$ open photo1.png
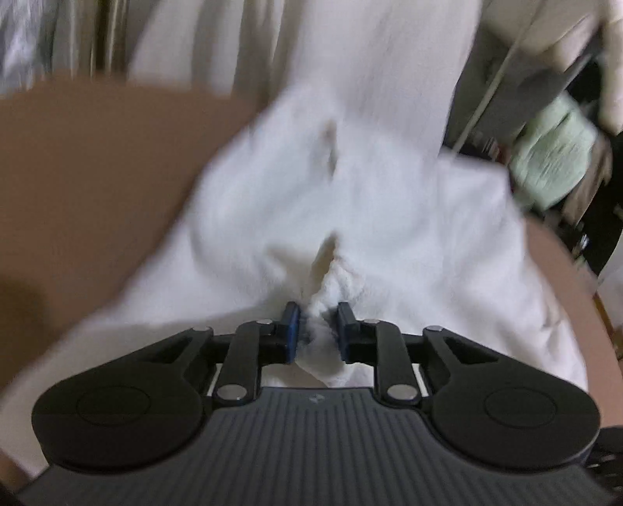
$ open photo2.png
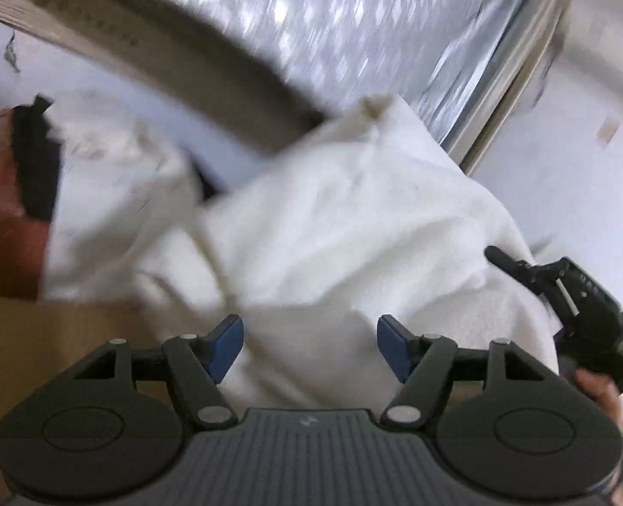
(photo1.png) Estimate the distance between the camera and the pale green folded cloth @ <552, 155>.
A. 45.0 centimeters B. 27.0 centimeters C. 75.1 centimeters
C.

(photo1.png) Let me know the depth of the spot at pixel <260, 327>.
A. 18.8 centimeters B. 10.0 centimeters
B.

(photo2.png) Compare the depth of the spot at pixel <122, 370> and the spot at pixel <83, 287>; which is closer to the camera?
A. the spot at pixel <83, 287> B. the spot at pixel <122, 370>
B.

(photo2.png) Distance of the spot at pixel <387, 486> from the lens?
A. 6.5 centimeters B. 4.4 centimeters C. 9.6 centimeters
B.

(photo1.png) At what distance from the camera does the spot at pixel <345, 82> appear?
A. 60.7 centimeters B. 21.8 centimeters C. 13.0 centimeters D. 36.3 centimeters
A.

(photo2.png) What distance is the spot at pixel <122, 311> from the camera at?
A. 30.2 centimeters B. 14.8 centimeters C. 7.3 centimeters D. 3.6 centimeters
A.

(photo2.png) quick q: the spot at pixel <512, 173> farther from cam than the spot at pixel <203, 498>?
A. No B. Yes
B.

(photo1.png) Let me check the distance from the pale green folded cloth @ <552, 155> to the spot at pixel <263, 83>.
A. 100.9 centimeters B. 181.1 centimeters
A.

